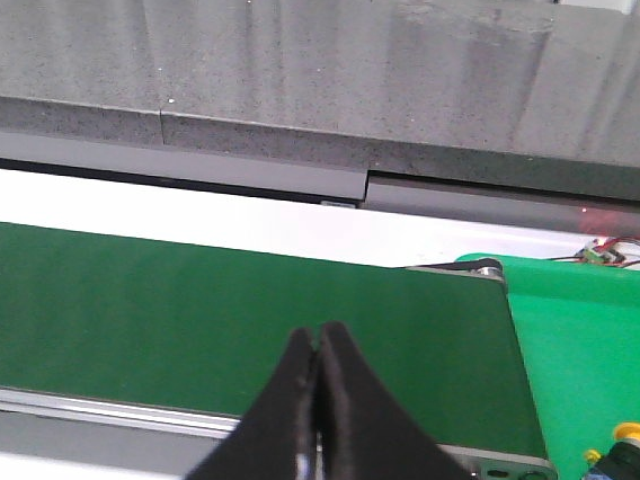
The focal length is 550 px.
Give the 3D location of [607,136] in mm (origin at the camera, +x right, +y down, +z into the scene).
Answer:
(303, -109, 581)

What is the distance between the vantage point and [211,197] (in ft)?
1.996

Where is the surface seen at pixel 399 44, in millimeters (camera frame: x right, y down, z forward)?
(111, -273, 762)

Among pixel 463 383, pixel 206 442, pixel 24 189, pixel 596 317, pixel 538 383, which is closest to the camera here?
pixel 463 383

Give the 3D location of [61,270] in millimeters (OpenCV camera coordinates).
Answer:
(-190, 23, 410)

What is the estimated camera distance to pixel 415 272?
43.1 cm

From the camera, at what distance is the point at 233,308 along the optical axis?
392mm

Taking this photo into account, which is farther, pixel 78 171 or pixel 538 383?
pixel 78 171

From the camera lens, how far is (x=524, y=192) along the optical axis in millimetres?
582

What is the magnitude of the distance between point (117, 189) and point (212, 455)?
1.911 feet

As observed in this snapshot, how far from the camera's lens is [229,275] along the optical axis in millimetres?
416

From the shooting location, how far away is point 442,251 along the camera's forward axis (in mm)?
557

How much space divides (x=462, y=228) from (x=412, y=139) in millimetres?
114

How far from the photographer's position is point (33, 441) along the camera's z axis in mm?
382

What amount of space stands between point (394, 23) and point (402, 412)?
2.752ft

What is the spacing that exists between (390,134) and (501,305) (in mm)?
220

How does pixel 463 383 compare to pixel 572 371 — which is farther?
pixel 572 371

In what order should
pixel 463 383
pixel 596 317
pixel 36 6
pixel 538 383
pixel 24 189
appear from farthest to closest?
1. pixel 36 6
2. pixel 24 189
3. pixel 596 317
4. pixel 538 383
5. pixel 463 383

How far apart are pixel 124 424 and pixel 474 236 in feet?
1.272

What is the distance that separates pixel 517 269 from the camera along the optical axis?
19.80 inches

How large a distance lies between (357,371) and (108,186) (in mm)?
580

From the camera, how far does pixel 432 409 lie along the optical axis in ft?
1.108

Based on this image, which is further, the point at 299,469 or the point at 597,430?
the point at 597,430
